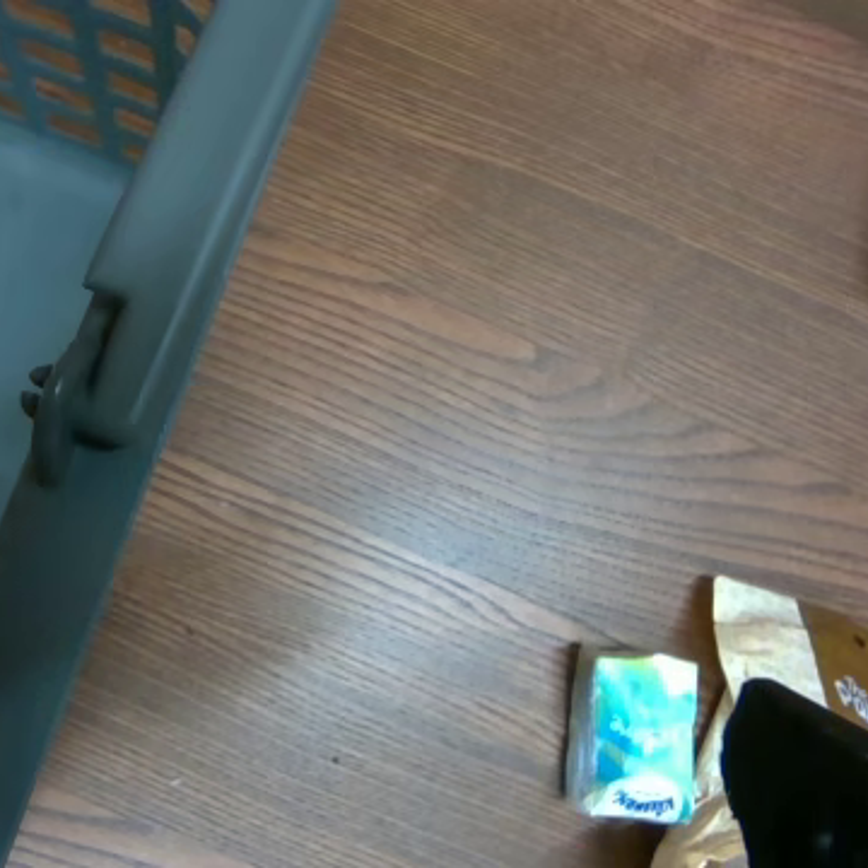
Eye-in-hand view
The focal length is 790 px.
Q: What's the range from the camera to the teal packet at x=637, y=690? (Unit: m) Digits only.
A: 0.355
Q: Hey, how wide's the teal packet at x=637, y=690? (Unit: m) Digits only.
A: 0.055
